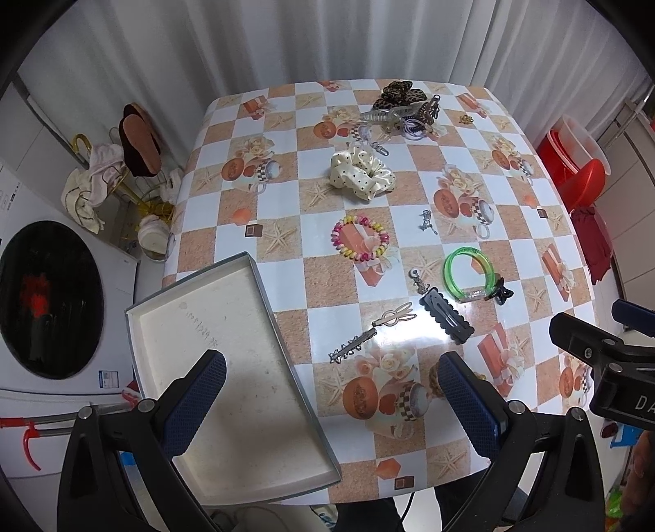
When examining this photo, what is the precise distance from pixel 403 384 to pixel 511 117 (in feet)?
2.192

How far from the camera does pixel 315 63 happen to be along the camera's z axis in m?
0.541

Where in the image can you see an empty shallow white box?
[229, 368]

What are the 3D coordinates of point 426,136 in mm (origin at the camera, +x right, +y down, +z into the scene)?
(181, -270, 395)

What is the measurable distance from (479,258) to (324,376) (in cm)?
26.9

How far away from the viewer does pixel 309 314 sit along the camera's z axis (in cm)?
30.7

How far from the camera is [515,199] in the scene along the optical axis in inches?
13.84

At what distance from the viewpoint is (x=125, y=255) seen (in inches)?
32.98

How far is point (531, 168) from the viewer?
0.368 meters

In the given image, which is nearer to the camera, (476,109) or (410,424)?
(410,424)

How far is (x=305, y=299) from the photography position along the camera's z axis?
31.2cm

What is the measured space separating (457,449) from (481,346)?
14.3 cm

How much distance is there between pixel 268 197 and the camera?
0.359 metres

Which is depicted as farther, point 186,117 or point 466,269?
point 186,117

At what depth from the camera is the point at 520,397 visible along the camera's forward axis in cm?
25.7

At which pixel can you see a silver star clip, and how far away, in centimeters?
(352, 346), 29.0 centimeters

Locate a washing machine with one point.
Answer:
(49, 295)

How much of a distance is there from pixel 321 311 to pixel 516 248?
32.1 cm

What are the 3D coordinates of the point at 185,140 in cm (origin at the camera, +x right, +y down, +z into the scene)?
(-51.6, -49.5, 69.2)

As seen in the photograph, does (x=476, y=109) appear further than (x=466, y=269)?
Yes
